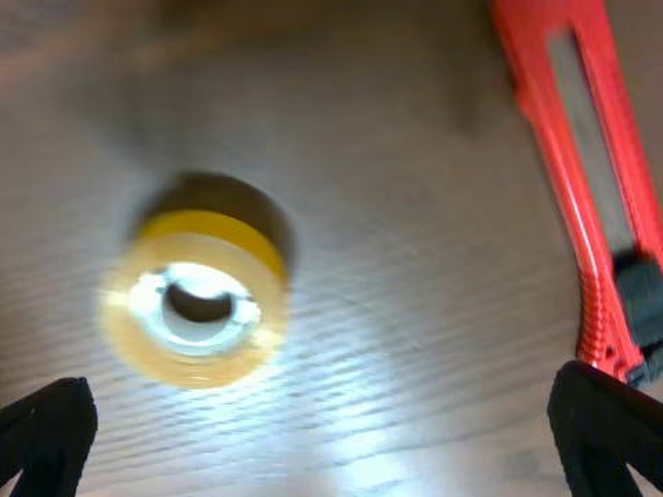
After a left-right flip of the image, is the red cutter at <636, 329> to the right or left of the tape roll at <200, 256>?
left
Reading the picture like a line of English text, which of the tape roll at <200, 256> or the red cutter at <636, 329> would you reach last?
the red cutter
